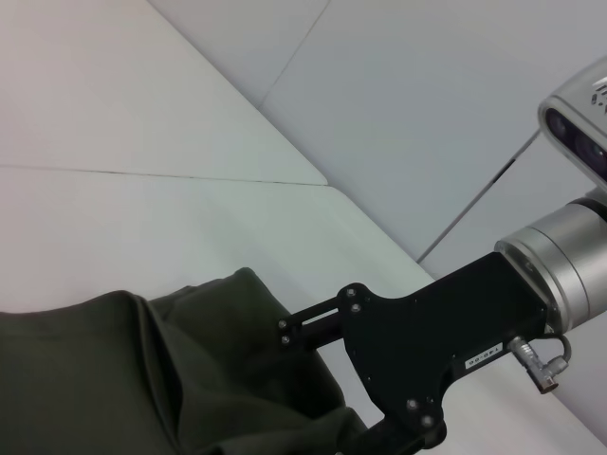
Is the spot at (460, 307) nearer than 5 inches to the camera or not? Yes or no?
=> No
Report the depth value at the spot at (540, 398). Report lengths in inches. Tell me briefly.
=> The spot at (540, 398) sits about 28.7 inches away.
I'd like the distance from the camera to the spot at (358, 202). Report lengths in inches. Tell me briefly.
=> The camera is 35.6 inches from the spot at (358, 202).
